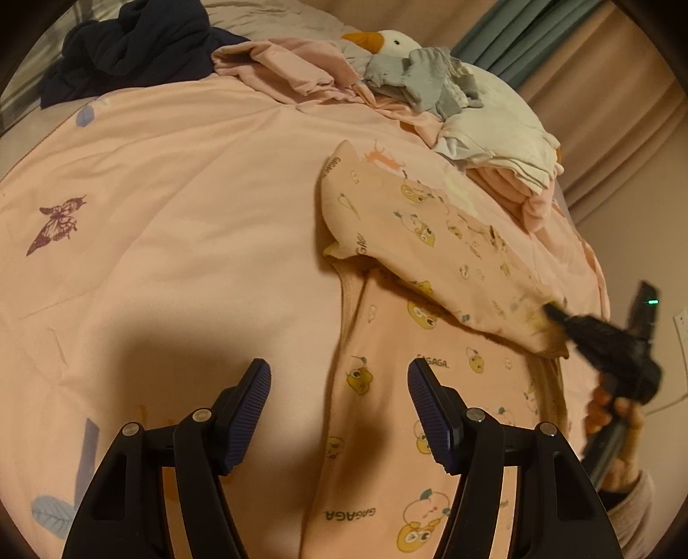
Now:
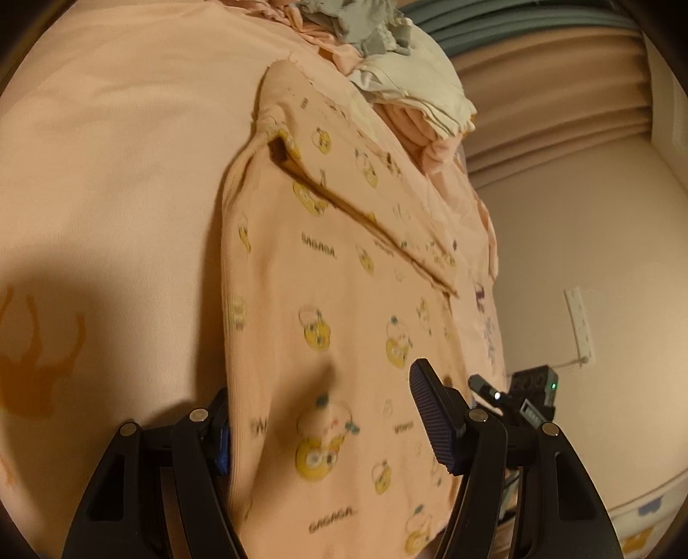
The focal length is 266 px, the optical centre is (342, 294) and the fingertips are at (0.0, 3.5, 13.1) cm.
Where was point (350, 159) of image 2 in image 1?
[452, 251]
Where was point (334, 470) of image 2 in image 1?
[427, 543]
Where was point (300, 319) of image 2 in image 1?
[414, 432]
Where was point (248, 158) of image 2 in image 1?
[363, 289]
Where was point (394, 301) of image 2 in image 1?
[503, 391]
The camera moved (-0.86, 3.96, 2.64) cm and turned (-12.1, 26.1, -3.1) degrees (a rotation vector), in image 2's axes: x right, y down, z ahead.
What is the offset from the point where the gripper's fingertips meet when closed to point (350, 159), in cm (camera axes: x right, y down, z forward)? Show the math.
Same point in image 1: (452, 251)
Lens distortion: too large to triangulate
Estimated depth ≈ 23.9 cm
Right of the camera ≈ 0.8 cm
Down from the camera ≈ -13.5 cm
From the fingertips = (right, down, depth) - fingertips = (0.8, -13.5, 23.9) - (0.0, 3.5, 13.1) = (0.8, -17.0, 10.8) cm
If I closed now, would that point be between the fingertips? no
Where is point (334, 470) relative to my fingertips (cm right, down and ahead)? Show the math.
Same point in image 1: (427, 543)
Lens distortion: too large to triangulate
Estimated depth ≈ 12.0 cm
Right of the camera ≈ -0.4 cm
Down from the camera ≈ 9.4 cm
From the fingertips = (right, down, depth) - fingertips = (-0.4, 9.4, 12.0) - (0.0, 3.5, 13.1) = (-0.4, 5.9, -1.1) cm
If I closed now, would that point be between the fingertips? no
